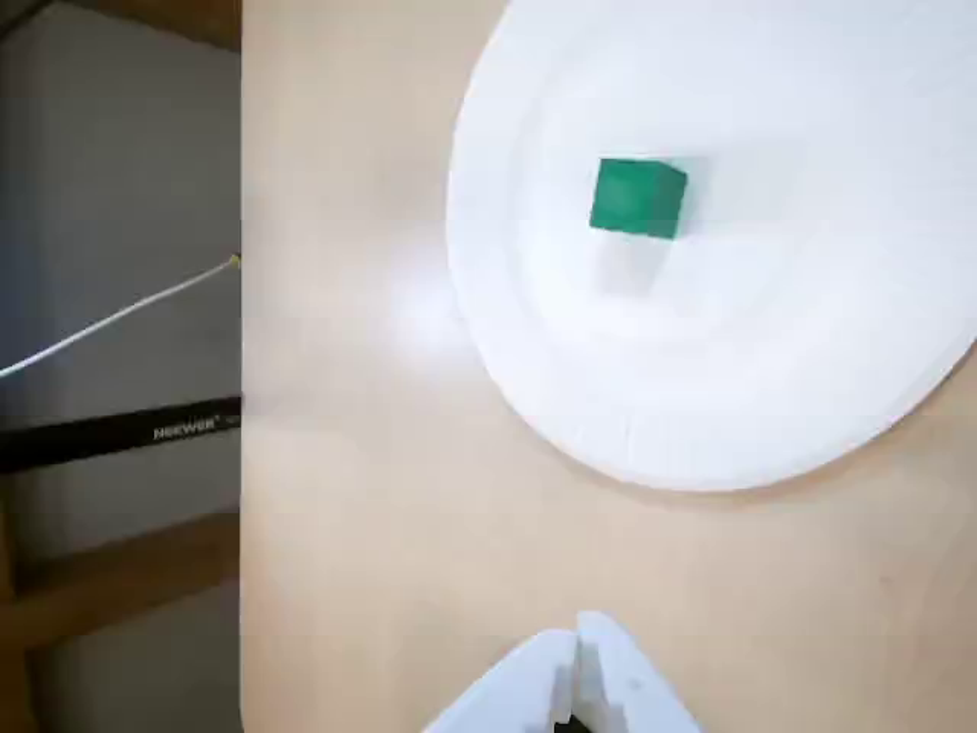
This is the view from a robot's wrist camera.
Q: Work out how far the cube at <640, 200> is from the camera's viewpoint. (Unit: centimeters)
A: 17.0 centimeters
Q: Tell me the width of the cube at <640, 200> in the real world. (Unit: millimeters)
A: 29 millimeters
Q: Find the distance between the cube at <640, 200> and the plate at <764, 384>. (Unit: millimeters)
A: 69 millimeters
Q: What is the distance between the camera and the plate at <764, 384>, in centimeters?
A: 16.5 centimeters
